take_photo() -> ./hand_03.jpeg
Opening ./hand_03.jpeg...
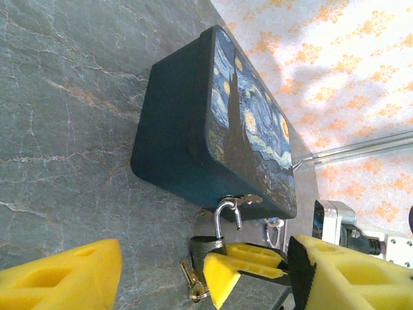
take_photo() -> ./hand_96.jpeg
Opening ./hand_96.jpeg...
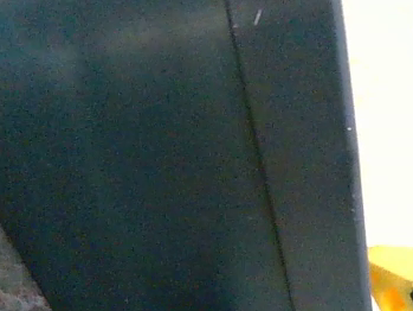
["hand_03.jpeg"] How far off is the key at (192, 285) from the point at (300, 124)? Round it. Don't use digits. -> Sixty-three centimetres.
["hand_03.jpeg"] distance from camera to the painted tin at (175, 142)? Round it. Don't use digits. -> Seventeen centimetres.
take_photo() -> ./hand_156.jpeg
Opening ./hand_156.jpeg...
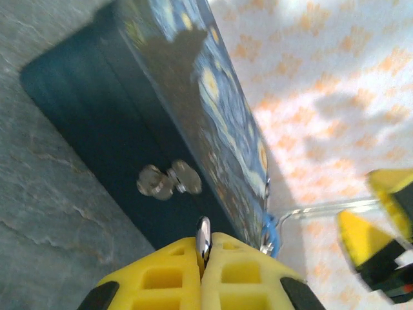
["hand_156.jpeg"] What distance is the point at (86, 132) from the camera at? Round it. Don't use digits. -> Fourteen centimetres.
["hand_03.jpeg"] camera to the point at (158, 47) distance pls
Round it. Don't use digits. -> Twenty-seven centimetres.
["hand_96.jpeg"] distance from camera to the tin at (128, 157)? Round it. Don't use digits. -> Eight centimetres.
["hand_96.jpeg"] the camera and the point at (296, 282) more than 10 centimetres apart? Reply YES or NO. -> NO.
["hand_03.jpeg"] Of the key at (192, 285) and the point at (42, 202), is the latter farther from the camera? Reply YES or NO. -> NO.
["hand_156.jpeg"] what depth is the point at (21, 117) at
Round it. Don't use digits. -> Thirteen centimetres.
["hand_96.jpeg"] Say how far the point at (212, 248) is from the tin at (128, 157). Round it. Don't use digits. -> Two centimetres.
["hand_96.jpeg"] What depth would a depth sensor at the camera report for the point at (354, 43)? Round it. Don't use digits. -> Forty-eight centimetres.
